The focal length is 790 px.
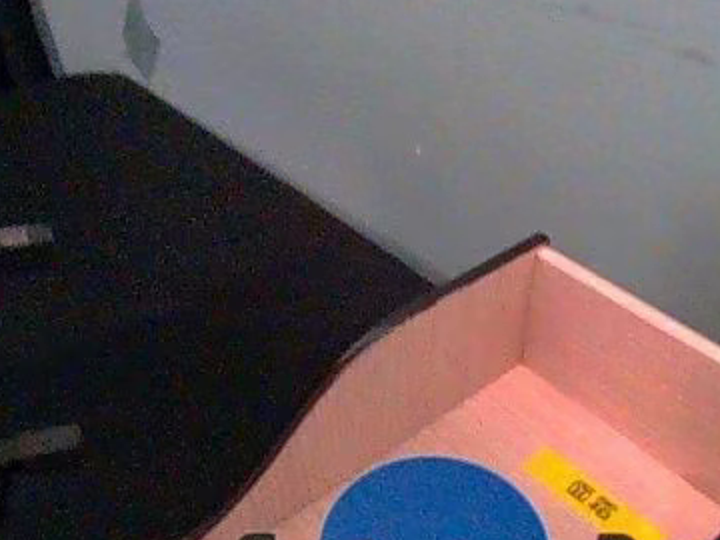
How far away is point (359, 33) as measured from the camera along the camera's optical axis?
44.6 centimetres

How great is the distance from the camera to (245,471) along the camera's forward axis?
367 mm

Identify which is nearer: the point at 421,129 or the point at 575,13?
the point at 575,13

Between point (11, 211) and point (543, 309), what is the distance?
0.416m

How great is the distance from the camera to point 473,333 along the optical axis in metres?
0.265

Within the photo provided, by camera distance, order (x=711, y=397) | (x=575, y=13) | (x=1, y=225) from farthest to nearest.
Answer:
1. (x=1, y=225)
2. (x=575, y=13)
3. (x=711, y=397)

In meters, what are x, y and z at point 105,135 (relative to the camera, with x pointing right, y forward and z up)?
(-0.199, 0.635, 0.105)

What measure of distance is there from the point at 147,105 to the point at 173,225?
0.187 meters

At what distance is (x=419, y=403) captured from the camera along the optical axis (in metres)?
0.265

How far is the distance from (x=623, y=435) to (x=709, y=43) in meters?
0.147

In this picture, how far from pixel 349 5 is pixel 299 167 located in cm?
14.6

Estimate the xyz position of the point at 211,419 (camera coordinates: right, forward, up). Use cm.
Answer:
(-7.4, 39.5, -7.5)

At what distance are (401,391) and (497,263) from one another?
53 mm

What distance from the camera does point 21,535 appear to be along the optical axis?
1.128ft

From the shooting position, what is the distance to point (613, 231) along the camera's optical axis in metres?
0.359

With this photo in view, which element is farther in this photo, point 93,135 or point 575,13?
point 93,135

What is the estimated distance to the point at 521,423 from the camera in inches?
10.85

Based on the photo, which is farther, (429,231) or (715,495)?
(429,231)

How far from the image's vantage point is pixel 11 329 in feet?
1.487

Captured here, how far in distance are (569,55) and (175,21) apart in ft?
1.209

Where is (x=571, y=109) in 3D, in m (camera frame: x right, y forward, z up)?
(0.094, 0.349, 0.071)

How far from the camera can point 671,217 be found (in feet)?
1.085

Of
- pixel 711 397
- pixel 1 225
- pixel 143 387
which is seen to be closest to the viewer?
pixel 711 397
